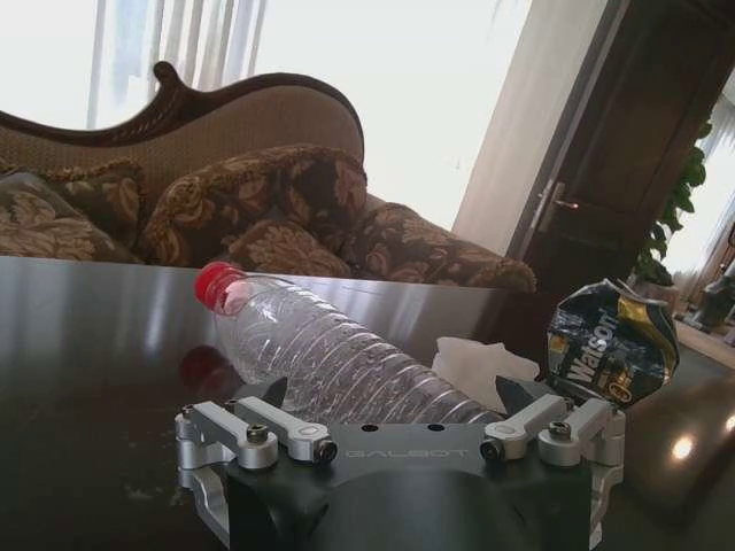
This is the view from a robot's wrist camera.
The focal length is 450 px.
Which of the point at (300, 60) and the point at (442, 169) is at the greater distance from the camera?
the point at (442, 169)

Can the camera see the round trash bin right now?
no

distance camera the point at (627, 33)
1.84 m

At which pixel can you see any wad, and how far away, in m? Answer "n/a" if you can't see it.
(478, 364), 0.32 m

